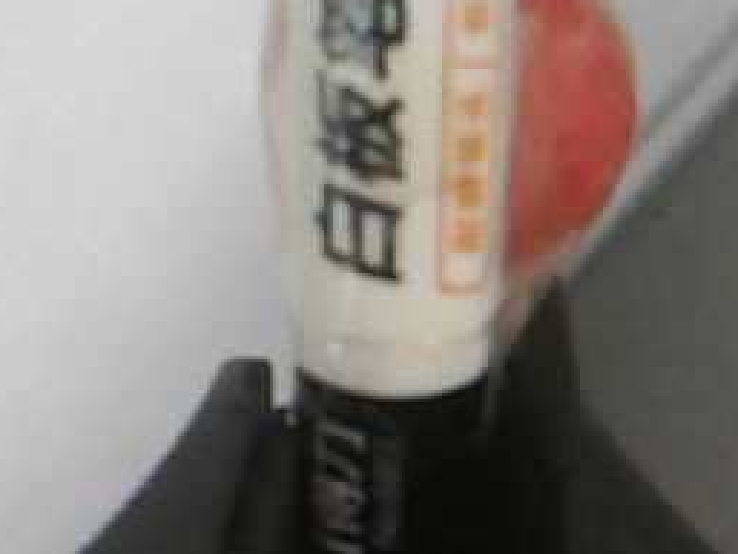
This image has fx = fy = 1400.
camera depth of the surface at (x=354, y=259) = 10.2 cm
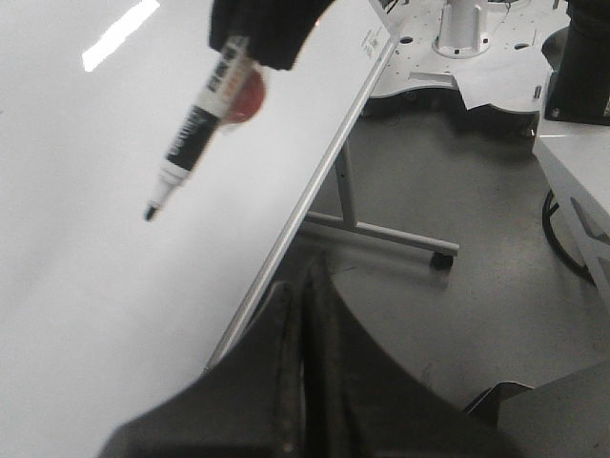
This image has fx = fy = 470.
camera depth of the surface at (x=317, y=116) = 60.6 cm
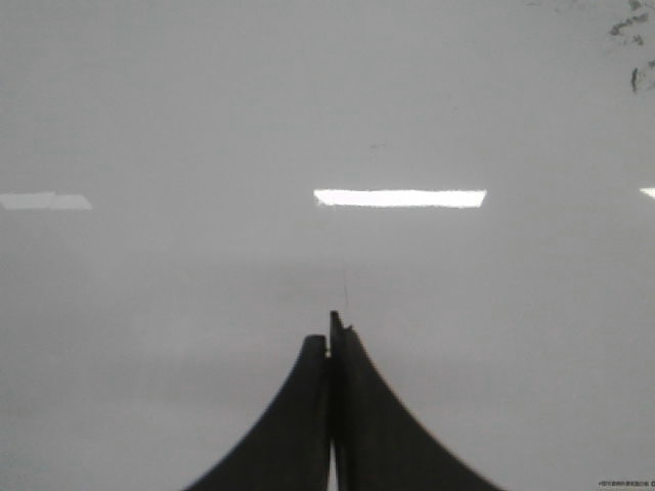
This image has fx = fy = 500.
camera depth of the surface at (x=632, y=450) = 28.4 cm
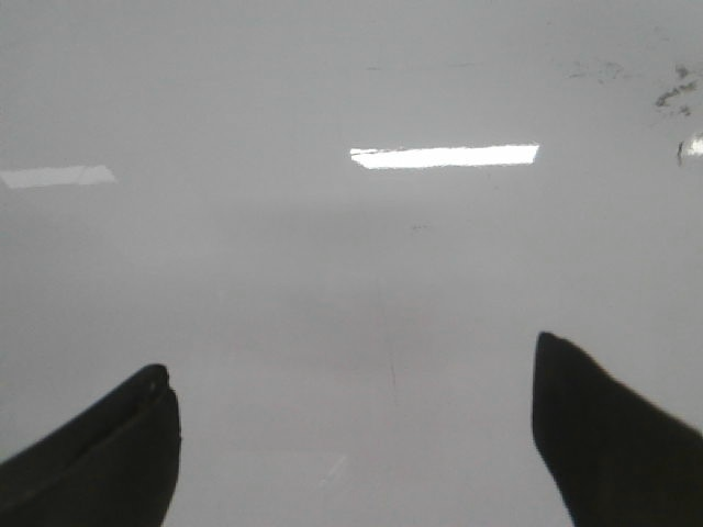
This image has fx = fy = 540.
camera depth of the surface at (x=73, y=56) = 36.6 cm
